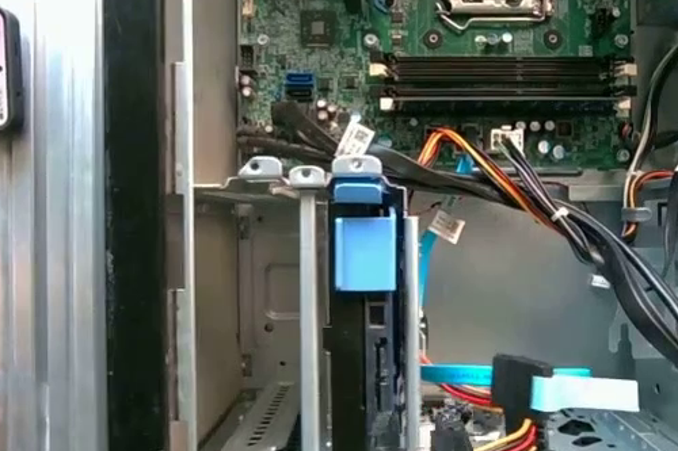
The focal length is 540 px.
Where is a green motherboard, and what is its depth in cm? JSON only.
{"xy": [297, 23], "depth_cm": 32.9}
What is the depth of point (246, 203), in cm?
31.8
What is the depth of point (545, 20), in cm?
33.2
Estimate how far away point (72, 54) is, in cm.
34.2
